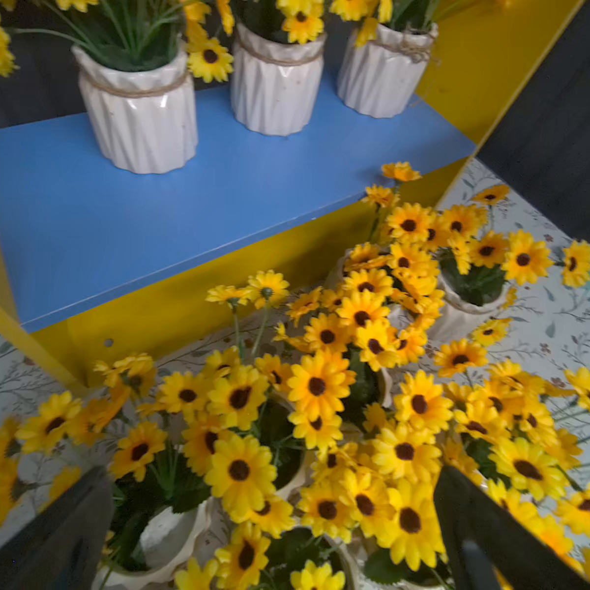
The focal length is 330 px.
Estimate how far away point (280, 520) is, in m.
0.185
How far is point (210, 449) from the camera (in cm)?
20.9
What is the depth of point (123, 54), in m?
0.239
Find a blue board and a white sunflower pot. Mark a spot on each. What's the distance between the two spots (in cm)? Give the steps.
Blue board: pixel (99, 230), depth ≈ 26.3 cm
White sunflower pot: pixel (141, 105), depth ≈ 25.3 cm
Difference across the image ≈ 9.5 cm
Depth difference = 26.3 - 25.3 = 1.0 cm
Distance = √(difference across the image² + depth difference²) = √(9.5² + 1.0²) = 9.6 cm
